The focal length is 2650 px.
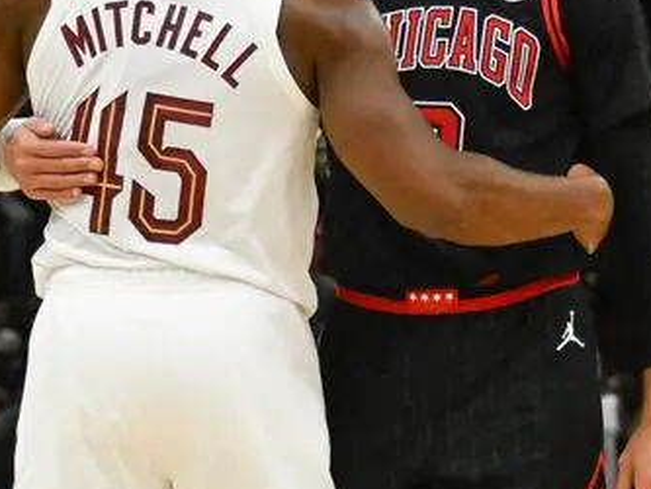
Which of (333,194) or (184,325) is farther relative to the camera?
(333,194)

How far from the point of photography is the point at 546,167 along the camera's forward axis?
556cm

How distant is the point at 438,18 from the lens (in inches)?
218

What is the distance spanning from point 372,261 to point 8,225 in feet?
41.3

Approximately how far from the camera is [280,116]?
16.0ft

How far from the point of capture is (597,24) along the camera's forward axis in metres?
5.53

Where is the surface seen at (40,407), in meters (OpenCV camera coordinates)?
(-0.52, 0.30, 4.90)

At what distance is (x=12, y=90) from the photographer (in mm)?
5045

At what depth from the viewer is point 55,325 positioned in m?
4.92

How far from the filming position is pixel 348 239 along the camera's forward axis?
5595 millimetres

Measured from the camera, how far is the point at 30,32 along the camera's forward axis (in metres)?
4.98

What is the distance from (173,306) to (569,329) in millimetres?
1073

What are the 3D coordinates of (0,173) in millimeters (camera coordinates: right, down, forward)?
(-629, -139, 5200)

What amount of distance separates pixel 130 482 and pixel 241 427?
24 cm

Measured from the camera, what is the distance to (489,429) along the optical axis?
5.47 m

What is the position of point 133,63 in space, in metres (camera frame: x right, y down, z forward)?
(-0.35, -0.33, 4.86)

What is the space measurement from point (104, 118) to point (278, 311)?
48 centimetres

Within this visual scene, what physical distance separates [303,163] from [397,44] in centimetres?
66

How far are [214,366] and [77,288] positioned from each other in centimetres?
32
